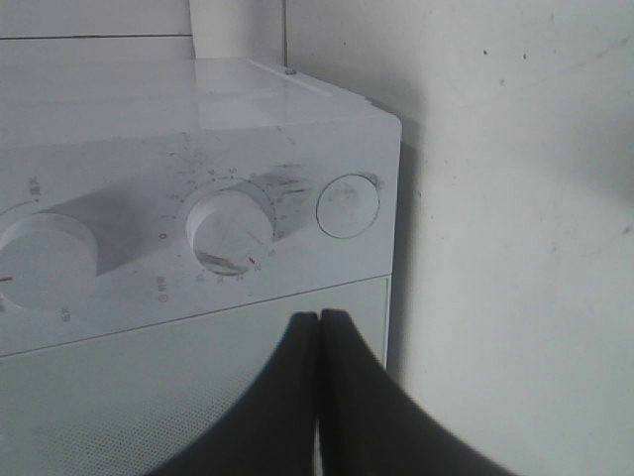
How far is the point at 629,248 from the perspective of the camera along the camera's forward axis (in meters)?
0.16

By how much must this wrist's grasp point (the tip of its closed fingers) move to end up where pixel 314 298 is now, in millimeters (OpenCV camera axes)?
(-1, 13, 151)

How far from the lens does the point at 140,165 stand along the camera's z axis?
0.21m

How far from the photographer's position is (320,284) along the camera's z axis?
26.9 centimetres

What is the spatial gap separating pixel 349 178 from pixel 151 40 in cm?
81.4

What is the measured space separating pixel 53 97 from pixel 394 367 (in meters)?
0.27

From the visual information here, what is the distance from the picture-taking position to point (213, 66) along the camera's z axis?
0.42 metres

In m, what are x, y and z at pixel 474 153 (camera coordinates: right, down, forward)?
(0.073, -0.030, 0.228)

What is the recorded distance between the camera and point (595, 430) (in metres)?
0.18

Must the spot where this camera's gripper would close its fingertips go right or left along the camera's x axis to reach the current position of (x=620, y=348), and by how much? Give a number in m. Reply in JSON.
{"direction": "right", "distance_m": 0.103}

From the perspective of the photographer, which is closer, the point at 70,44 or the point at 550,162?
the point at 550,162

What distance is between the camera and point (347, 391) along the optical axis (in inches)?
3.21

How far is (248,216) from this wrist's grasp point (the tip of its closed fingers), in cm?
10.9

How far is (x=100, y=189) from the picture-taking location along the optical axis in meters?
0.21

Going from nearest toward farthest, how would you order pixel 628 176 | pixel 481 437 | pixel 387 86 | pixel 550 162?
pixel 628 176 → pixel 550 162 → pixel 481 437 → pixel 387 86

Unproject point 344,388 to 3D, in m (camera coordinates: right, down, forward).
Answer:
(0.005, 0.028, 0.083)

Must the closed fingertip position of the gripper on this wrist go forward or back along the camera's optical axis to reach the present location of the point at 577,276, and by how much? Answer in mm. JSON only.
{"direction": "forward", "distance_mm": 62}

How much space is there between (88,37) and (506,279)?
2.969ft

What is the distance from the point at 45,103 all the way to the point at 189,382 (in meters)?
0.17

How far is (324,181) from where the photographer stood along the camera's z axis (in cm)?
24.6

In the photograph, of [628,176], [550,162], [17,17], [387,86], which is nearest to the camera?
[628,176]

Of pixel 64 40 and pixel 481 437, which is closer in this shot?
pixel 481 437

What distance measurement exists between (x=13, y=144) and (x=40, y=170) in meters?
0.01

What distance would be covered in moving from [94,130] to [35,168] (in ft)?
0.10

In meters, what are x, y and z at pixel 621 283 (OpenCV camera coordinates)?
(0.101, 0.021, 0.166)

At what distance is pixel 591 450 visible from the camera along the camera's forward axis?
0.611 ft

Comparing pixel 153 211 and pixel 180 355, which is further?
pixel 180 355
